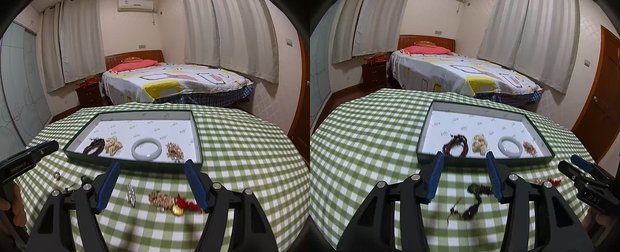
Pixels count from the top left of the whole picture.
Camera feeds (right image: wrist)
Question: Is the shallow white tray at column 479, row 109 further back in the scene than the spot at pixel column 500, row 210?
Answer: yep

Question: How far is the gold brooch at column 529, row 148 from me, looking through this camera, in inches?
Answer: 11.5 in

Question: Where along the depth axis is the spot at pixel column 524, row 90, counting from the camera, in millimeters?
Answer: 1061 mm

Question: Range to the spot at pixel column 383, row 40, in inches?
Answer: 53.3 in

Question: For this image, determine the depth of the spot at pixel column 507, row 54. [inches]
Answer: 62.7 in

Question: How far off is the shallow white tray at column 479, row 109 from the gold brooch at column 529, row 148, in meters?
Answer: 0.200 m

